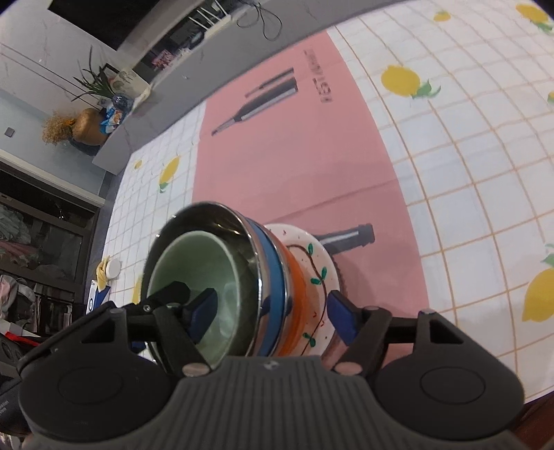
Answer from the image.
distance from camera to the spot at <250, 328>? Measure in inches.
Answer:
4.4 in
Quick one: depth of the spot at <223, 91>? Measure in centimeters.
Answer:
46.6 cm
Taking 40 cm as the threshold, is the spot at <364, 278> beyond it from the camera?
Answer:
Nope
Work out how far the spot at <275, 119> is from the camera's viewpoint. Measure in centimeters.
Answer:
33.9 cm
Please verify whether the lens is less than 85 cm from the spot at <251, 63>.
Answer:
Nope
